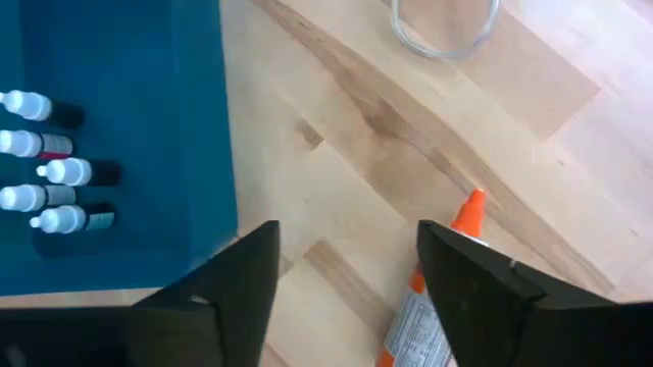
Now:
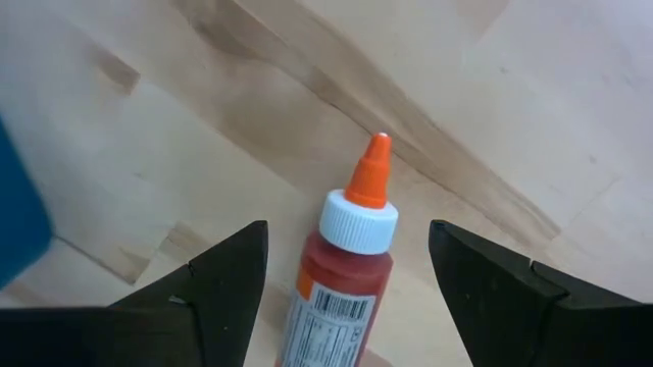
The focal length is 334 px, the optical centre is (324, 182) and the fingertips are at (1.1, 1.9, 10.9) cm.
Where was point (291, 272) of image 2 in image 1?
[396, 289]
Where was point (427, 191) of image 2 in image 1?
[505, 239]
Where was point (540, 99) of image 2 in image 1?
[589, 185]
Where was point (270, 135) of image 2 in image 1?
[398, 186]
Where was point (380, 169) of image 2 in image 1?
[477, 211]
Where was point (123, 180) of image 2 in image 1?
[293, 203]
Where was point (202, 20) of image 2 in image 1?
[369, 114]
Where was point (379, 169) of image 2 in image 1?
[477, 211]
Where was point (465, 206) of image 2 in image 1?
[535, 254]
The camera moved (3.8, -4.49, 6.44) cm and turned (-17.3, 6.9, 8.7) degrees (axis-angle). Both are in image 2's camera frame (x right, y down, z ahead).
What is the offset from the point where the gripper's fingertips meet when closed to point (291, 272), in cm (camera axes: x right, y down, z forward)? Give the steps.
Same point in image 1: (396, 289)
Lens distortion: small
With the camera's turn undone = (396, 289) rotated by (17.3, -6.9, -8.7) degrees = (359, 176)
Shift in y = 176 − 272 = -96 px
Pixels from centre = 176 − 182 = -6 px
Depth = (focal length × move down − pixels from centre × move ahead) / shift = (334 × (-4.49) − (-6) × 6.44) / (-96) = (-1499.66 − (-38.64)) / (-96) = -1461.02 / (-96) = 15.2 cm
Right of the camera = (x − centre x) × depth / focal length = (291 − 324) × 15.2 / 334 = -1.5 cm
Down from the camera = (y − centre y) × depth / focal length = (272 − 182) × 15.2 / 334 = 4.1 cm
From the fingertips = (right, down, depth) − fingertips = (-1.5, 4.1, 15.2) − (1.1, 1.9, 10.9) = (-2.6, 2.2, 4.3) cm
Would closing now pinch that exact spot? no
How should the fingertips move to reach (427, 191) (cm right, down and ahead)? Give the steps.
Same point in image 1: (505, 239)
Lens distortion: small
With the camera's turn undone = (505, 239) rotated by (17.3, -6.9, -8.7) degrees = (455, 113)
Shift in y = 113 − 191 = -78 px
Pixels from centre = 113 − 182 = -69 px
Depth = (focal length × move down − pixels from centre × move ahead) / shift = (334 × (-4.49) − (-69) × 6.44) / (-78) = (-1499.66 − (-444.36)) / (-78) = -1055.3 / (-78) = 13.5 cm
Right of the camera = (x − centre x) × depth / focal length = (427 − 324) × 13.5 / 334 = 4.2 cm
Down from the camera = (y − centre y) × depth / focal length = (191 − 182) × 13.5 / 334 = 0.4 cm
From the fingertips = (right, down, depth) − fingertips = (4.2, 0.4, 13.5) − (1.1, 1.9, 10.9) = (3.1, -1.5, 2.6) cm
Would closing now pinch that exact spot? no
